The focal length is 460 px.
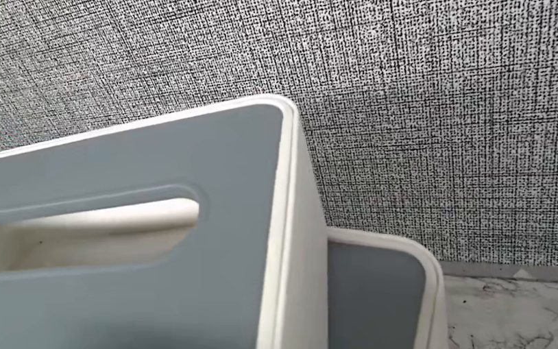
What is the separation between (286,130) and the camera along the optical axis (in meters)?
0.16

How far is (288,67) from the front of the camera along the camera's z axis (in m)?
0.55

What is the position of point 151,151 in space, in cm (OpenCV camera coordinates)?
(-5.0, -0.9, 17.3)

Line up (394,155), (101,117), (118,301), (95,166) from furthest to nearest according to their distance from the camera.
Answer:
(101,117) > (394,155) > (95,166) > (118,301)

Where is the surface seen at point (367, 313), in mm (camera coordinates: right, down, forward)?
(30, 47, 174)

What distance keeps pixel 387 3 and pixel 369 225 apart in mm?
286

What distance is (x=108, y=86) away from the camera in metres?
0.61

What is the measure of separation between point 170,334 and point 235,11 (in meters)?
0.46

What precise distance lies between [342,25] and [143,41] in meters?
0.24

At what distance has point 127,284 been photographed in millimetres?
126

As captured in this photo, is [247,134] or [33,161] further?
[33,161]

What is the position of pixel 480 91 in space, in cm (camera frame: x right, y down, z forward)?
(20.2, -8.1, 51.7)

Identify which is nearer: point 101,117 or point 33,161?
point 33,161

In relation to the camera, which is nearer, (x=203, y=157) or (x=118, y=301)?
(x=118, y=301)

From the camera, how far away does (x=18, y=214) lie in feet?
0.57

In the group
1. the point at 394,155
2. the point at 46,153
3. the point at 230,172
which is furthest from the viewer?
the point at 394,155

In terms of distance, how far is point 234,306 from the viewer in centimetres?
11.2

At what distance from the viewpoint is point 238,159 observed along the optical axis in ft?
0.50

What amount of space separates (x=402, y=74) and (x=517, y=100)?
0.11 meters

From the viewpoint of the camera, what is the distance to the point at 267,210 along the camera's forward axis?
132mm

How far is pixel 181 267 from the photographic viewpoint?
125 mm

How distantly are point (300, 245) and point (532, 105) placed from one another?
45.9cm

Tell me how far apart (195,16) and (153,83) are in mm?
112
